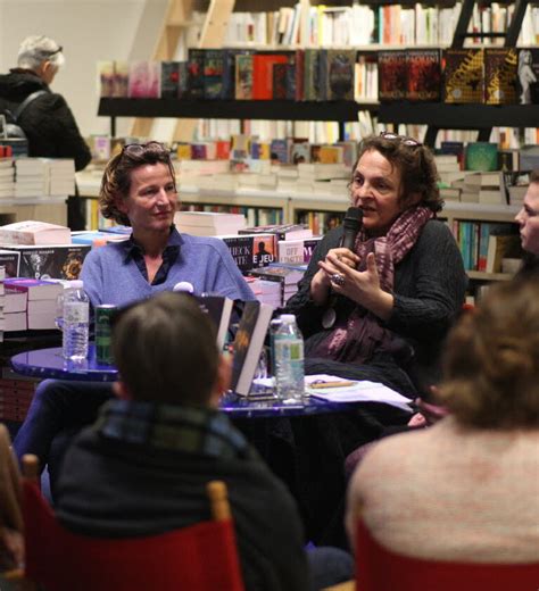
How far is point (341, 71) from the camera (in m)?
11.733
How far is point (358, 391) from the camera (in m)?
5.009
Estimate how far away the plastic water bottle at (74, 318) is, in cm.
567.5
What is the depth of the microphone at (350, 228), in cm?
616.2
